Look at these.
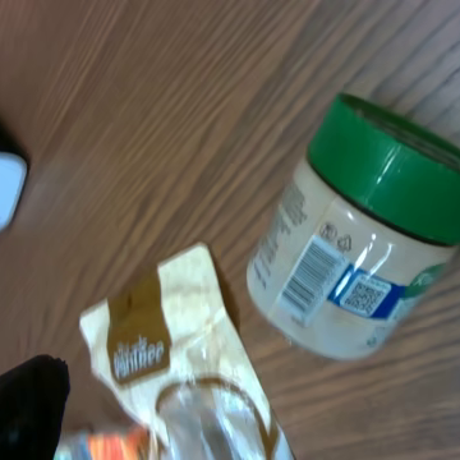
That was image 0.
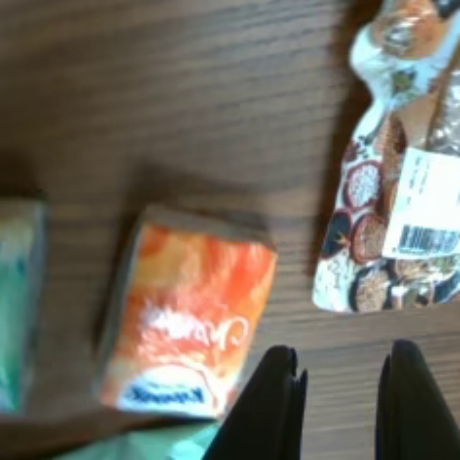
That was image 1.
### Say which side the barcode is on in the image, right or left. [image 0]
right

